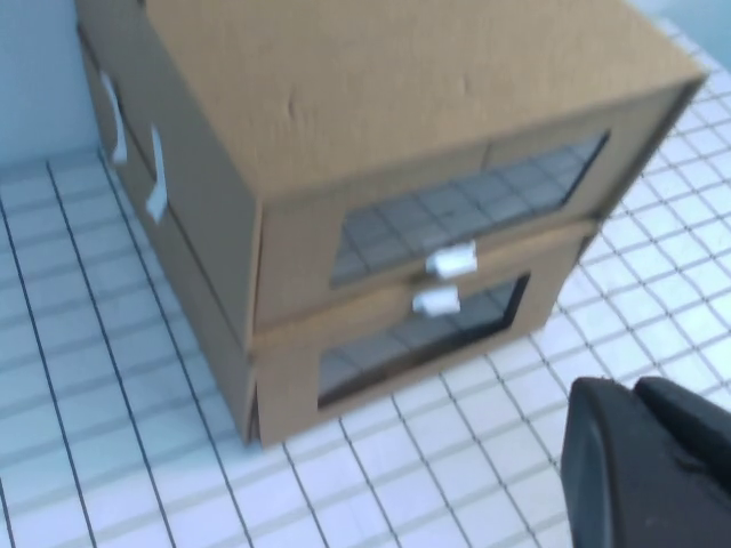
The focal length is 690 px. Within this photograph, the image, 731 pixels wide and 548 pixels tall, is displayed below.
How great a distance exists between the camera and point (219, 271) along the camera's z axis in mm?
394

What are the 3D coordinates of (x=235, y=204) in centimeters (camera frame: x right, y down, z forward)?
(-6.1, -3.5, 32.2)

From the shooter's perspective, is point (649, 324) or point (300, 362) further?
point (649, 324)

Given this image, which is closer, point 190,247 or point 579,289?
point 190,247

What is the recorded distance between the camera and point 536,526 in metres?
0.511

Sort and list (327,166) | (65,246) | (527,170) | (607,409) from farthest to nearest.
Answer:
(65,246)
(527,170)
(327,166)
(607,409)

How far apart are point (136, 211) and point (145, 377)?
0.161 meters

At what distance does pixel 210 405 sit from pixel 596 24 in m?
0.373

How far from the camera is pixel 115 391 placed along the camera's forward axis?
1.733ft

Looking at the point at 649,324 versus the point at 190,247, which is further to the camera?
the point at 649,324

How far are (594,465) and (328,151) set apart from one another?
241 millimetres

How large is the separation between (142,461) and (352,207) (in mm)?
280

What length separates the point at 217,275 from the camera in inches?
15.98

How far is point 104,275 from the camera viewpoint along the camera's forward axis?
0.586m

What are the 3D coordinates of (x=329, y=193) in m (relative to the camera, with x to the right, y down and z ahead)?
(-0.017, -0.040, 0.316)

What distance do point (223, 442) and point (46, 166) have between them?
32.0cm

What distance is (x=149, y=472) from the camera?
497mm

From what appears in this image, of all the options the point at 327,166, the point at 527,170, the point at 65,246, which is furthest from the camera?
the point at 65,246

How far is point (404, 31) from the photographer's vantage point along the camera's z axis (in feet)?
1.248

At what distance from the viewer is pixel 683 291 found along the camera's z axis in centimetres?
65.7

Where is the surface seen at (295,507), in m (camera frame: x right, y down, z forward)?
(-0.051, 0.161, 0.496)

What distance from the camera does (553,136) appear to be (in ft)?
1.223

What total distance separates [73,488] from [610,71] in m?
0.435
